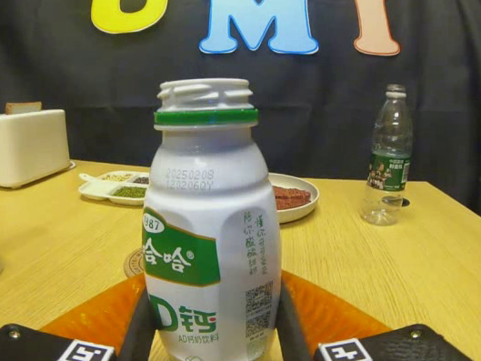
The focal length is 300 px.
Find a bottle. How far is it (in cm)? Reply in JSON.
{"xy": [209, 201], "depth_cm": 9.5}
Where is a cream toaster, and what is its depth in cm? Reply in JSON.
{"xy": [24, 153], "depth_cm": 52.9}
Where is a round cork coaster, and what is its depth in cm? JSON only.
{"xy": [133, 265], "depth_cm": 28.8}
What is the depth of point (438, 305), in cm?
18.4
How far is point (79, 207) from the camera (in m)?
0.450
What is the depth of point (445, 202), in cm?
47.5
